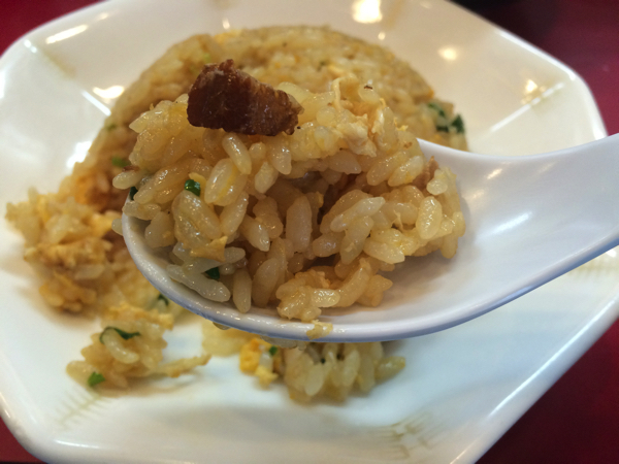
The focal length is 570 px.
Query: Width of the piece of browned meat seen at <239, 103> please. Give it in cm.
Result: 0.9 centimetres
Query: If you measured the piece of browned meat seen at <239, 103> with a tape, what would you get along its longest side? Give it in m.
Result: 0.017 metres
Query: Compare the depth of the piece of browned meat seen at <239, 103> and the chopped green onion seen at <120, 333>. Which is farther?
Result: the chopped green onion
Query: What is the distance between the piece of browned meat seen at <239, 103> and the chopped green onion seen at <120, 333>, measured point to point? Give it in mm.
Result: 67 millimetres
